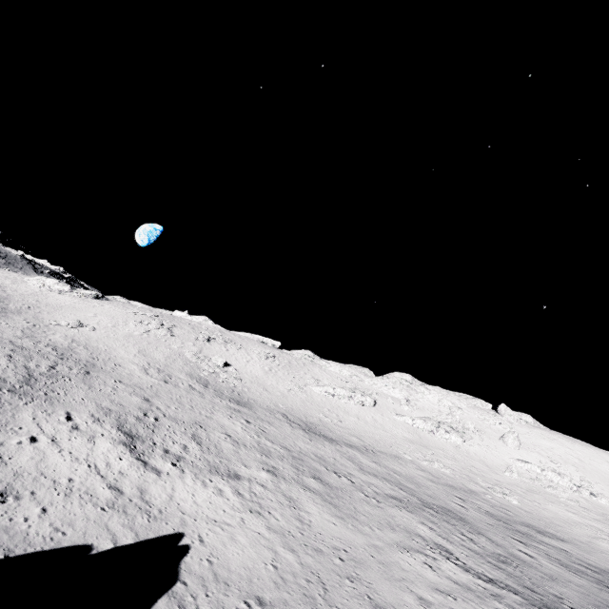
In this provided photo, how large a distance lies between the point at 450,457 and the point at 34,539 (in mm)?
48981

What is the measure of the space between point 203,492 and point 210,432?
8.63 m

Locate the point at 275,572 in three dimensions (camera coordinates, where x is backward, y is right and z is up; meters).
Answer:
(-13.13, -1.25, -11.55)

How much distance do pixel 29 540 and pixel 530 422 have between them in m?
77.3

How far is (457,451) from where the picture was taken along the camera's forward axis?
47938 millimetres

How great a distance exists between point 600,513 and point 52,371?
63.3 m

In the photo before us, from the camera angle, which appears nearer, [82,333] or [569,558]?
[569,558]

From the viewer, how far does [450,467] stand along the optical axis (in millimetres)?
42125

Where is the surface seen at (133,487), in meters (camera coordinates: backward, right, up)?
(-16.23, -9.11, -9.77)

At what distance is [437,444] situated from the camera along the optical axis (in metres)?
48.8

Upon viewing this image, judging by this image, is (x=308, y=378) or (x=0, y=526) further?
(x=308, y=378)

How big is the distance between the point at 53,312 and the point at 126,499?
145 ft

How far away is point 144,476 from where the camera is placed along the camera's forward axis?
57.3 ft

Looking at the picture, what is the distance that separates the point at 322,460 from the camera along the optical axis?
2845cm

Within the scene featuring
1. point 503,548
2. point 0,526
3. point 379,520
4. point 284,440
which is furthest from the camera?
point 284,440

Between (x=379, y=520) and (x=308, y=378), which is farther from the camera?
(x=308, y=378)

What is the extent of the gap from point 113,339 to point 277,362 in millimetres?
29377

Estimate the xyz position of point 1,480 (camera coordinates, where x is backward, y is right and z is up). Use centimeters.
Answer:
(-1340, -1334, -773)

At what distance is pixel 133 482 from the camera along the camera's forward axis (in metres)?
16.6

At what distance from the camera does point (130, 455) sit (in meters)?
18.9

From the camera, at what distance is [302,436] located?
34469 mm

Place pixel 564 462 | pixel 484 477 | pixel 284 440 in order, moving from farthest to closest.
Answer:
pixel 564 462 → pixel 484 477 → pixel 284 440

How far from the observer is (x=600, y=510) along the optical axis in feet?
127
